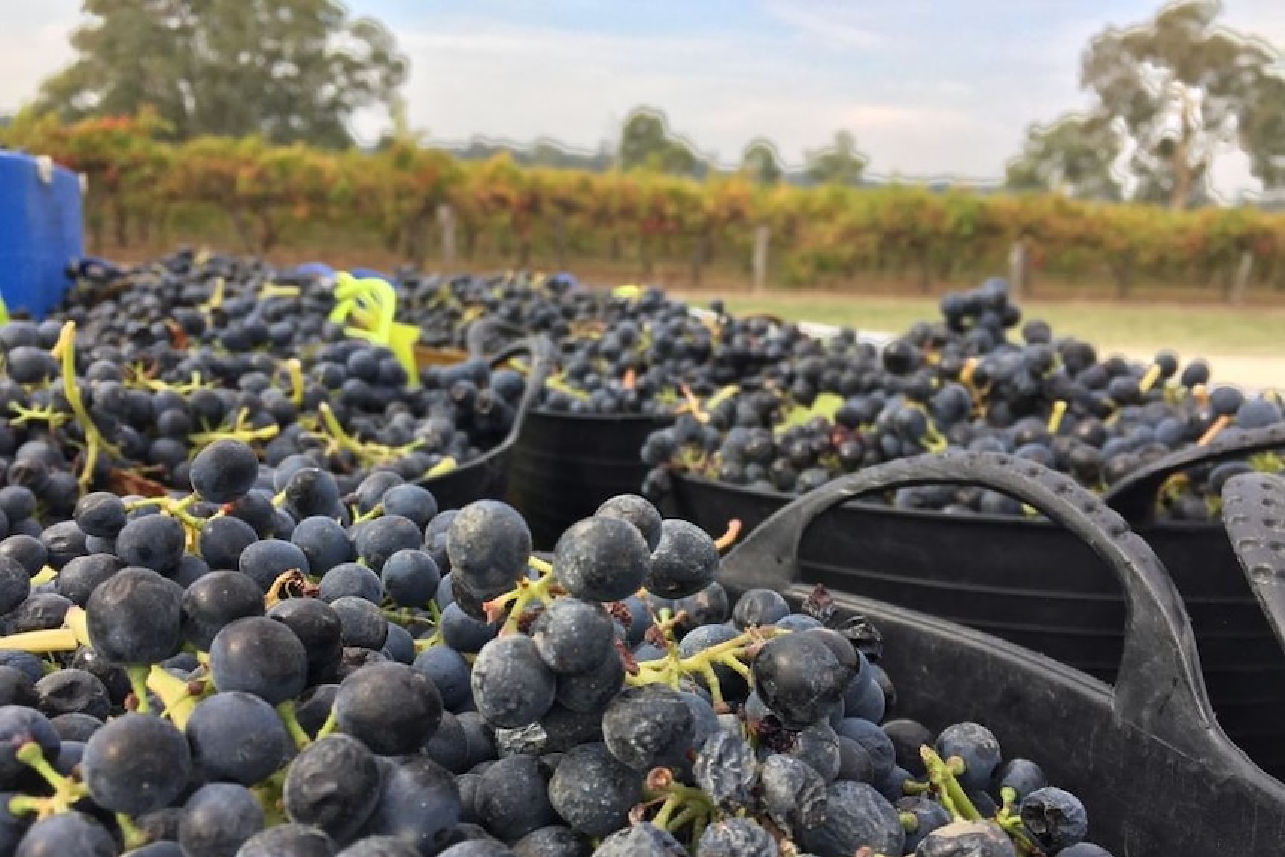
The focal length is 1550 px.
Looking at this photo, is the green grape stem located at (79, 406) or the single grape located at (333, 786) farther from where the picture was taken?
green grape stem
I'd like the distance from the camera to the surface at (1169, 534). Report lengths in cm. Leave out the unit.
42.1
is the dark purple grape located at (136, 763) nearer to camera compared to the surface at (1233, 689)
Yes.
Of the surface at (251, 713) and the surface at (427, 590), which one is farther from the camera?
surface at (427, 590)
